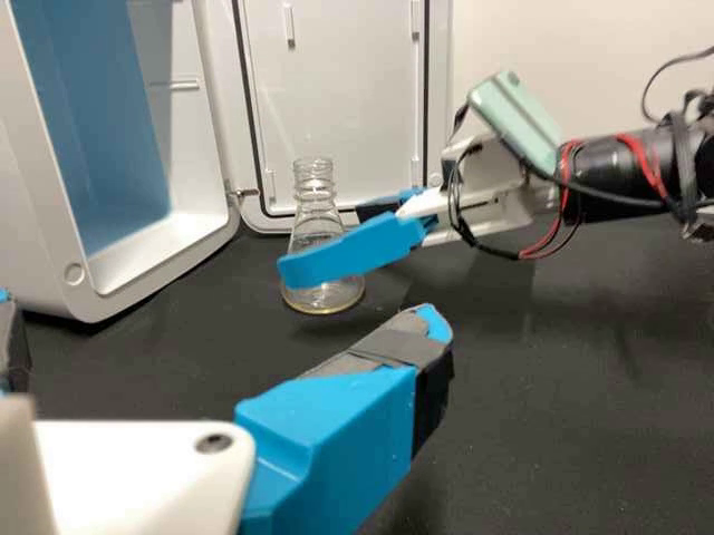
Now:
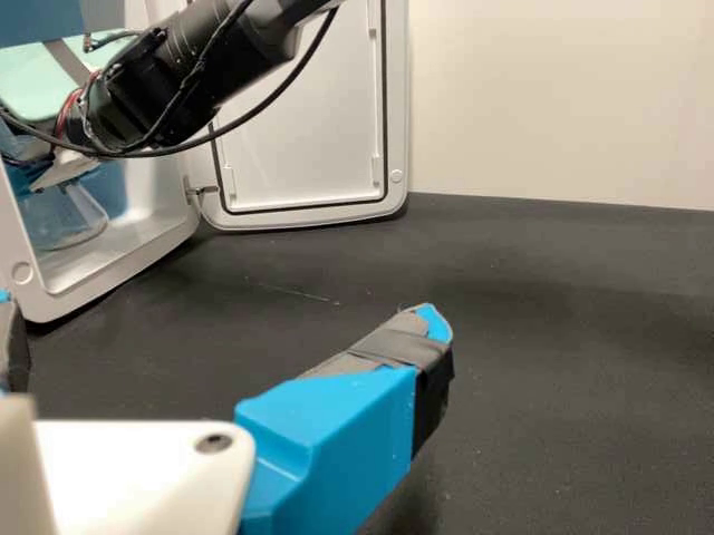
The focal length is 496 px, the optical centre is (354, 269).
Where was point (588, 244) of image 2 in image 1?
[639, 250]
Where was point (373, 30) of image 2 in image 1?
[416, 33]
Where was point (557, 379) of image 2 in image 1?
[610, 393]
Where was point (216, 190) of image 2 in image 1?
[257, 193]
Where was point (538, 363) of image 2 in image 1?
[589, 376]
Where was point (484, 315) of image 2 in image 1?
[530, 324]
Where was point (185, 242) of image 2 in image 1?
[227, 244]
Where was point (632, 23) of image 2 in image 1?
[686, 21]
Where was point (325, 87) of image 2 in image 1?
[366, 90]
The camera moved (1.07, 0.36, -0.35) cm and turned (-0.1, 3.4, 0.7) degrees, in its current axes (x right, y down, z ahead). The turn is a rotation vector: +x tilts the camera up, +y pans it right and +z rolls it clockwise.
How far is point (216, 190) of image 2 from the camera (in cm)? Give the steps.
Match in image 1: (257, 193)
Lens distortion: small
Without the rotation = (257, 193) rotated by (0.1, -3.4, -0.7) degrees = (225, 192)
Parallax in x = 225 − 216 = 9 px, too small to triangulate
Depth by eye ≈ 62.2 cm
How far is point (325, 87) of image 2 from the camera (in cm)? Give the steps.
Match in image 1: (366, 90)
Lens distortion: small
Without the rotation = (366, 90) rotated by (0.1, -3.4, -0.7) degrees = (334, 89)
Parallax in x = 334 − 325 = 9 px, too small to triangulate
Depth by eye ≈ 59.2 cm
